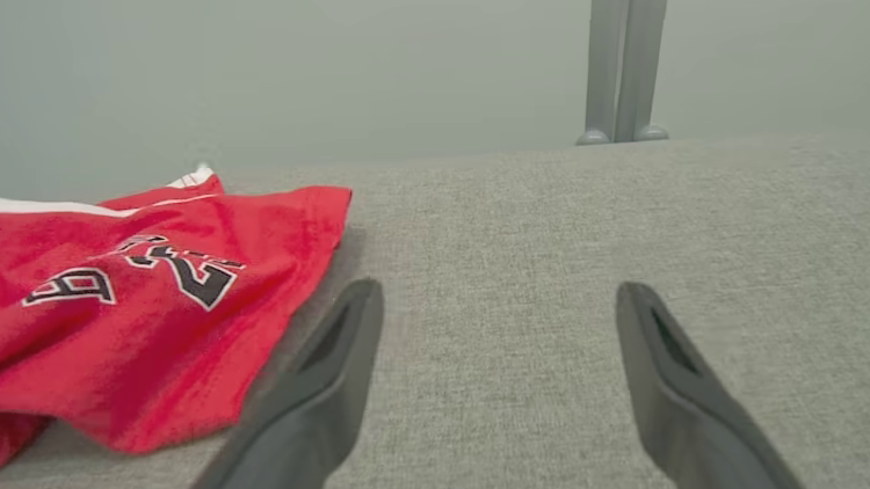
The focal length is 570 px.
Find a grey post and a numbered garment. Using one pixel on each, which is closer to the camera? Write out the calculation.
Grey post: at (626, 12), depth ≈ 57.3 cm
Numbered garment: at (6, 334), depth ≈ 15.4 cm
Compare the depths: 15.4 < 57.3
Closer to the camera: numbered garment
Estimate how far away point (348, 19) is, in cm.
55.4
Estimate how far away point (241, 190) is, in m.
0.310
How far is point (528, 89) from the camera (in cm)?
61.0
